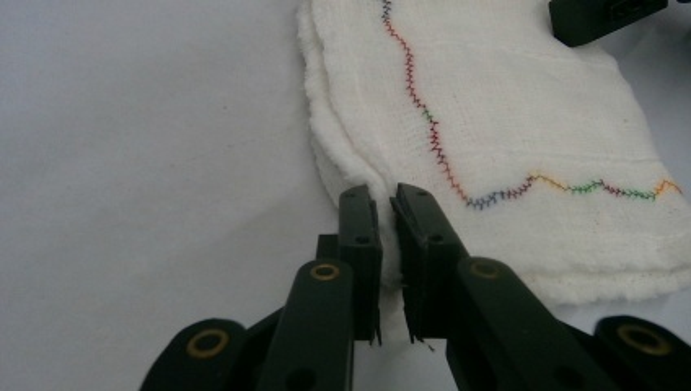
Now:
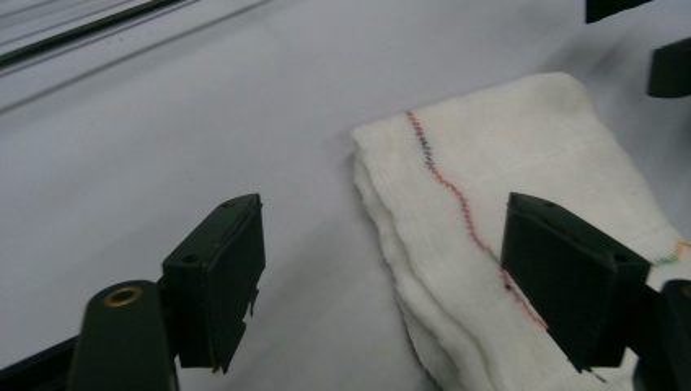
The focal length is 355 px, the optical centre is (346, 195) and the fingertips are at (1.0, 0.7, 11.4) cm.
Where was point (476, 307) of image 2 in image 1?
[390, 155]
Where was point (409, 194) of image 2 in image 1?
[350, 33]
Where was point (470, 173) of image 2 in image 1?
[427, 35]
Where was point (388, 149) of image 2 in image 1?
out of view
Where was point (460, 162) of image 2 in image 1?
[420, 23]
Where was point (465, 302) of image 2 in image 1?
[379, 146]
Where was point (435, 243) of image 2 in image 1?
[364, 84]
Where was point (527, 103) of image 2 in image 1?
out of view
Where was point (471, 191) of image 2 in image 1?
[422, 50]
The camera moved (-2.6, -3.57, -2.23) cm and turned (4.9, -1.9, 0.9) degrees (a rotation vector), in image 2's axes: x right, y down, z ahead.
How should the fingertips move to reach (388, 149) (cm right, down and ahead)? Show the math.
In image 1: out of view, so can't triangulate
Depth ≈ 16.0 cm
Right of the camera = (x - centre x) × depth / focal length = (388 - 346) × 16.0 / 355 = 1.9 cm
Down from the camera = (y - centre y) × depth / focal length = (149 - 195) × 16.0 / 355 = -2.1 cm
From the fingertips = (right, down, depth) - fingertips = (1.9, -2.1, 16.0) - (1.0, 0.7, 11.4) = (0.9, -2.8, 4.6) cm
Between the fingers? no
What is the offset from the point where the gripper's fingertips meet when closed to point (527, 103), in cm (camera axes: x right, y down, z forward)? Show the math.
In image 1: out of view, so can't triangulate
Depth ≈ 18.4 cm
Right of the camera = (x - centre x) × depth / focal length = (527 - 346) × 18.4 / 355 = 9.4 cm
Down from the camera = (y - centre y) × depth / focal length = (103 - 195) × 18.4 / 355 = -4.8 cm
From the fingertips = (right, down, depth) - fingertips = (9.4, -4.8, 18.4) - (1.0, 0.7, 11.4) = (8.4, -5.5, 7.0) cm
Between the fingers? no
